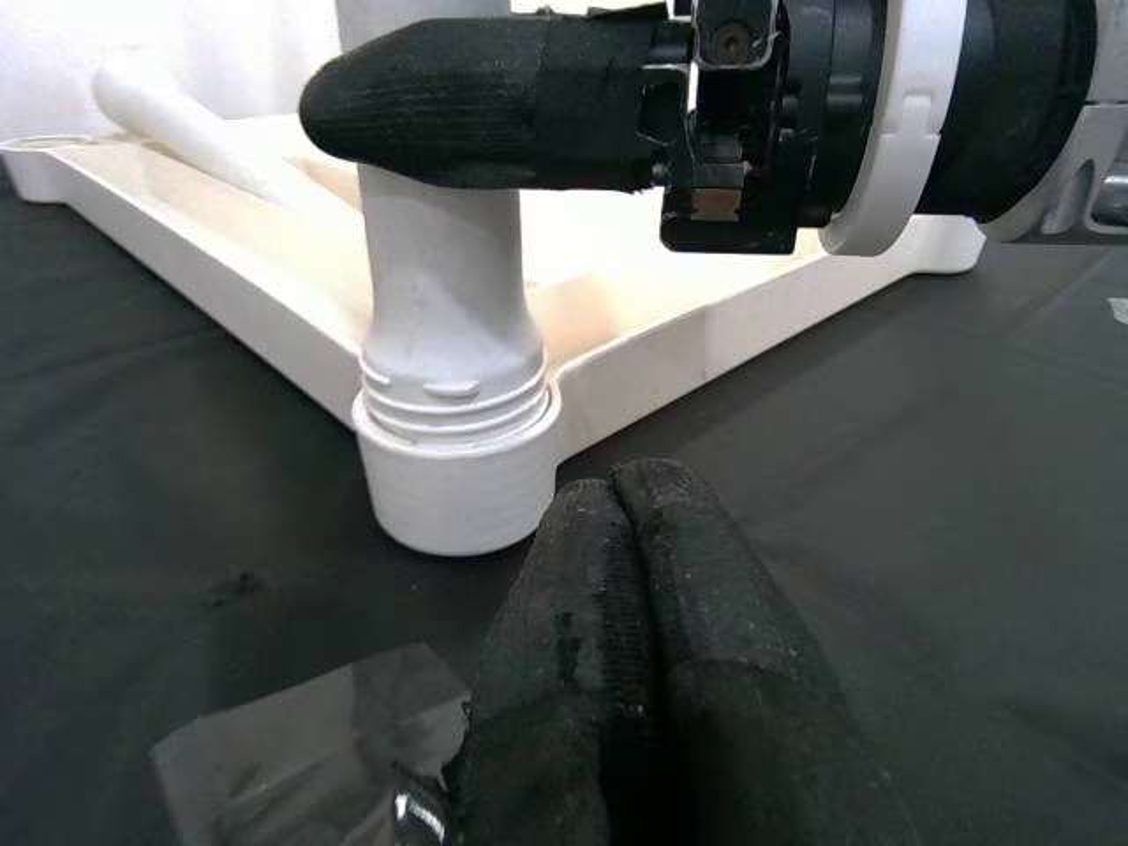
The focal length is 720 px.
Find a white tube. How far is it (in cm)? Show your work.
Location: (455, 413)
Edges: (362, 360), (543, 360)
Size in the image = 543 - 362 = 181 px
Actual size ~ 4.6 cm
Depth = focal length * actual size / size in the image = 720 * 4.6 / 181 = 18.3 cm
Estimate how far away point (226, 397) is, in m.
0.269
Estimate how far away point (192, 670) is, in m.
0.165
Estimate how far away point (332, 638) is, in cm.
17.4
